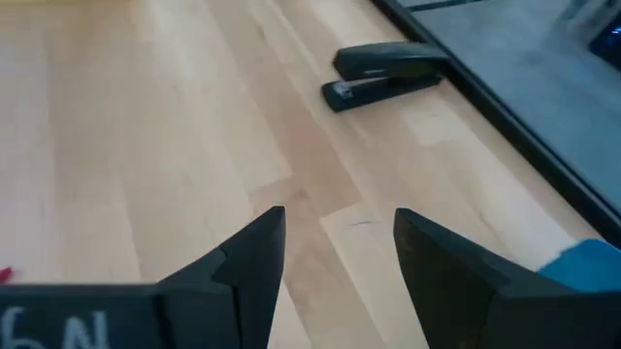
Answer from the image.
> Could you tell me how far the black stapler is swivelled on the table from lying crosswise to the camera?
Approx. 23°.
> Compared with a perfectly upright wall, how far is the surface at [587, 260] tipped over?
Approx. 13°.
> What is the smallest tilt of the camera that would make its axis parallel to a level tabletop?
Approx. 55°.
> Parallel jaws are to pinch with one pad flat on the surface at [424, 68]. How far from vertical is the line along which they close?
Approx. 86°.
